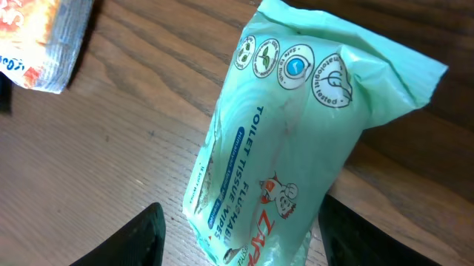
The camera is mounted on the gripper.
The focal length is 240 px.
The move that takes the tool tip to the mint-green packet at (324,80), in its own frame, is 0.027 m right, 0.055 m up and 0.000 m back.
